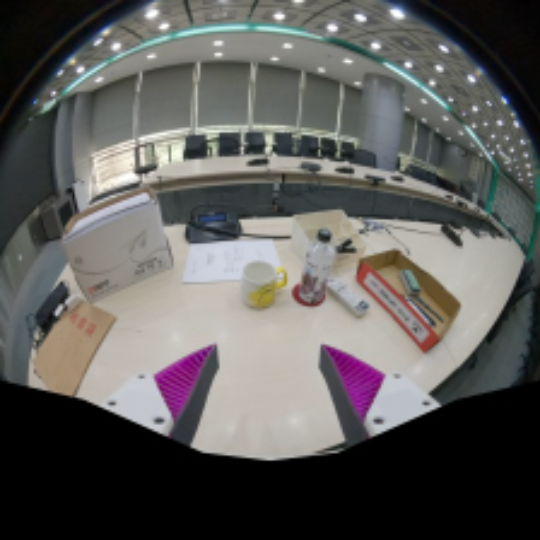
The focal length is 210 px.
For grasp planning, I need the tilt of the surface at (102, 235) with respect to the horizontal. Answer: 89°.
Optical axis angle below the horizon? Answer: 39°.
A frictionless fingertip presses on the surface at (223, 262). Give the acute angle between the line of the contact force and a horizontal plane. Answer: 89°.
